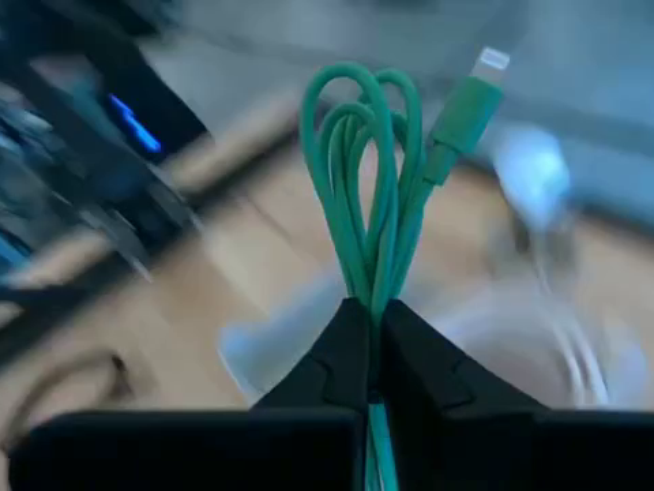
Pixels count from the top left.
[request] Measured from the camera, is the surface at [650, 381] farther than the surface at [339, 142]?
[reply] Yes
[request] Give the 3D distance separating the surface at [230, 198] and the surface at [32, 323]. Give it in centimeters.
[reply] 34.1 centimetres
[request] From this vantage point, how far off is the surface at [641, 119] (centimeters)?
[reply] 170.5 centimetres
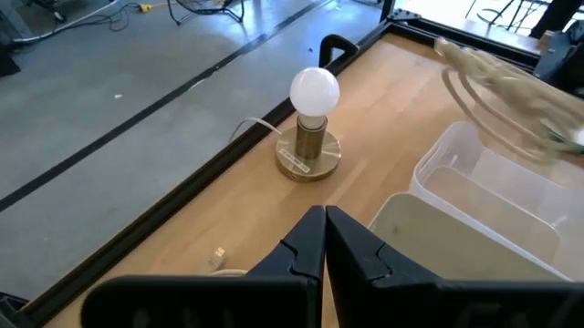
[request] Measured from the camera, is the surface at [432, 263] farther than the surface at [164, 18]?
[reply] No
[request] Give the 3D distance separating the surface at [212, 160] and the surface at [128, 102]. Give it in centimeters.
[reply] 172.2 centimetres
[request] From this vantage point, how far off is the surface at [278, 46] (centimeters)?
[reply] 222.4 centimetres
